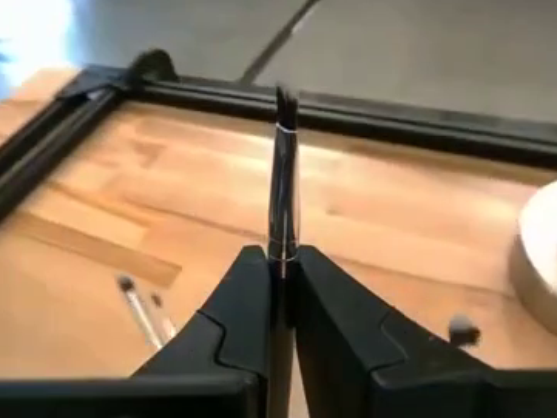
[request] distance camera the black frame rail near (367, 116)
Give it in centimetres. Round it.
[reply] 47 centimetres.
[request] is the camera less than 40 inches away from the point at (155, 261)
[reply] Yes.
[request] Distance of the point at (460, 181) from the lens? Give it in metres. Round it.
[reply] 0.42 metres.
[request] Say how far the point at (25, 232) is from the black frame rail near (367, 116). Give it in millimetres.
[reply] 337 millimetres.
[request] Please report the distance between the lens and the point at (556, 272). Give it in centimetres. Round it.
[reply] 31 centimetres.
